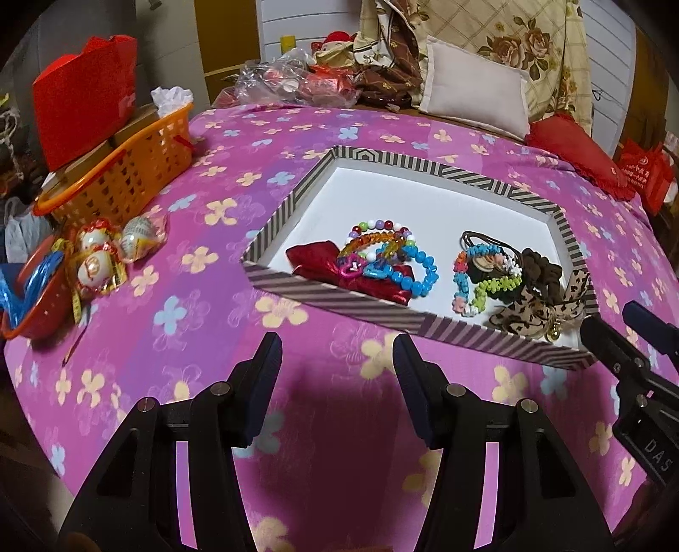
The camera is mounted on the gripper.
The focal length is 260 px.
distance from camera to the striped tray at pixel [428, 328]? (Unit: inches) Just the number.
6.9
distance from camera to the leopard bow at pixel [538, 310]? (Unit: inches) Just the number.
6.6
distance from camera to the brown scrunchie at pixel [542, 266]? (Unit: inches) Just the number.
8.1
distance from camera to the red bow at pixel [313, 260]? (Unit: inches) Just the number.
8.2
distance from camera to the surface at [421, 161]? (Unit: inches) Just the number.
11.8
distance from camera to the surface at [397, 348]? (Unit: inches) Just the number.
4.4
